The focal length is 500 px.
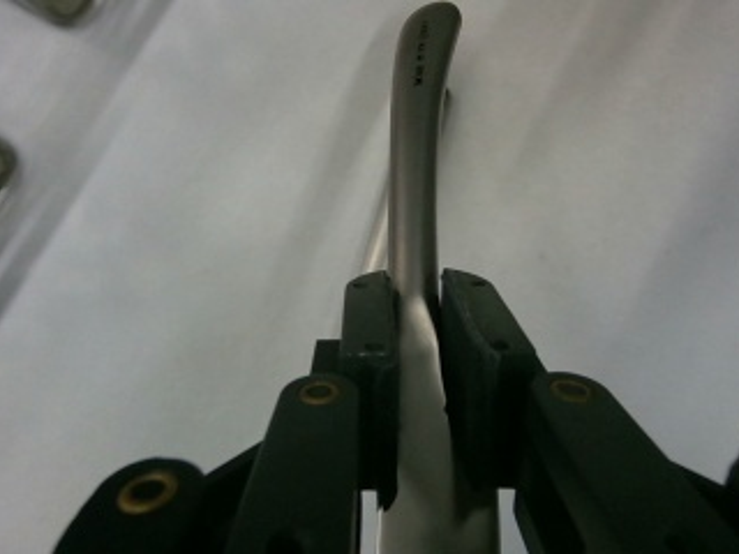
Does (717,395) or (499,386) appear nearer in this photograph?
(499,386)

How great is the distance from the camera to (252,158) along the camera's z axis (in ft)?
0.570

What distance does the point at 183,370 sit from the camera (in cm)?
16.7

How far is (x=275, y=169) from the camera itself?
0.173 metres

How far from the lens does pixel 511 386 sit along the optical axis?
0.069 m

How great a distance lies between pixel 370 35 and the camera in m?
0.178

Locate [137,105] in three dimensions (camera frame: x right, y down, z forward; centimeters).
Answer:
(-8.1, -6.0, 17.6)

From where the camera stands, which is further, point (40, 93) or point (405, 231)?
point (40, 93)

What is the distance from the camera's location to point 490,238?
0.171 metres

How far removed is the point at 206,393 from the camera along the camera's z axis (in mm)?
166

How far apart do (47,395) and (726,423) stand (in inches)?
8.90

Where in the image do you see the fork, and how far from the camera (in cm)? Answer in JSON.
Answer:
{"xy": [416, 148], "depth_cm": 10.5}

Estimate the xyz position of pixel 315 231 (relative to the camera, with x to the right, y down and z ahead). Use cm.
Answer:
(-1.8, -1.5, 17.1)

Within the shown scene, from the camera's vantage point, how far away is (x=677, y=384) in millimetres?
166

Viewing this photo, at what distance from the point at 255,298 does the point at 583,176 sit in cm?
12.0

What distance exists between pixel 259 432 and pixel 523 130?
13.6 centimetres

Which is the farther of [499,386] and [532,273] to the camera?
[532,273]

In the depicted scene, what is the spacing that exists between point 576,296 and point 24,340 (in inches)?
7.34
